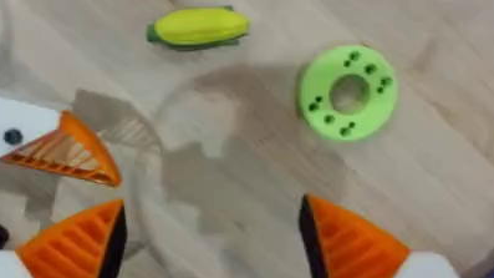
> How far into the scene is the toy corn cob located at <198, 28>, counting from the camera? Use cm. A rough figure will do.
41 centimeters, roughly.
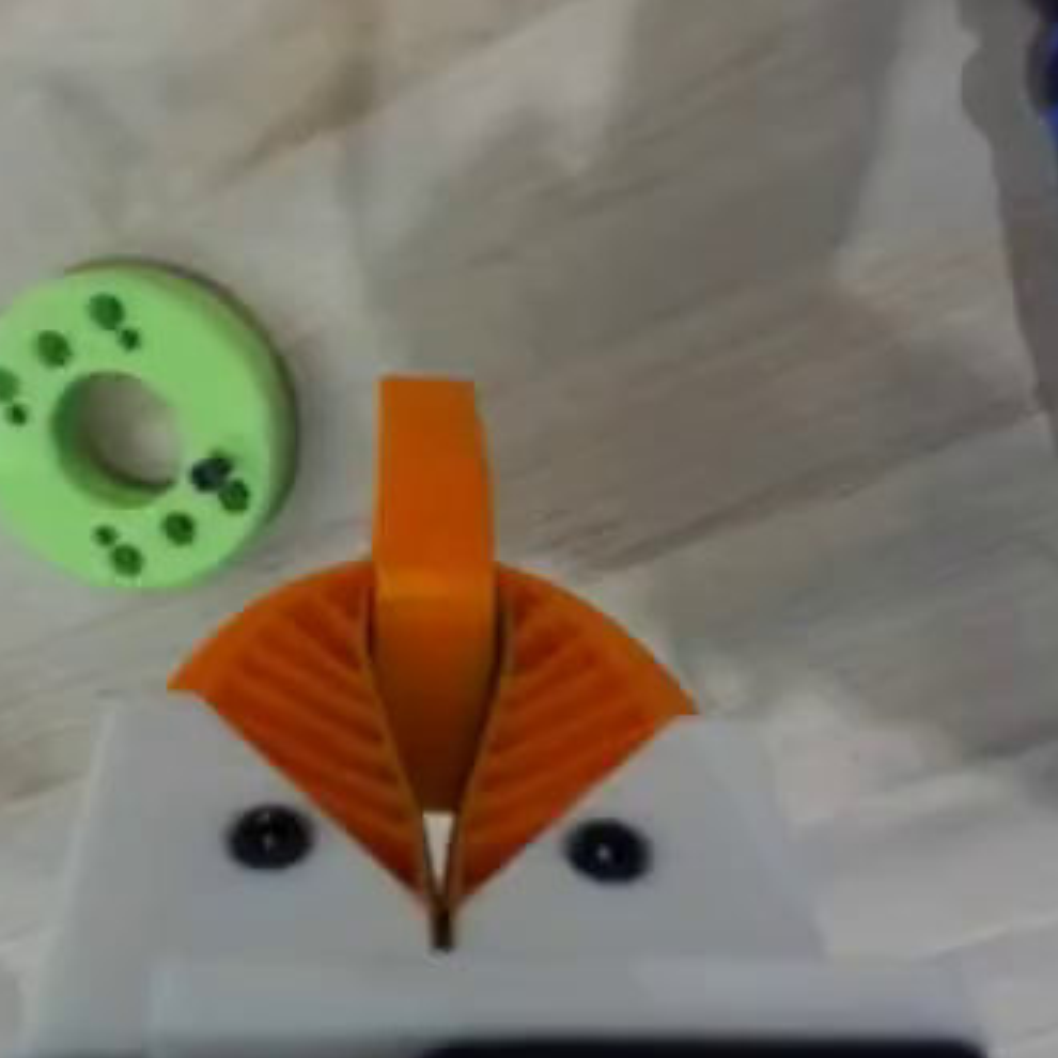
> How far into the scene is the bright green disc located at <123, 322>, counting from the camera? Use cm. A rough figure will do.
31 centimeters, roughly.
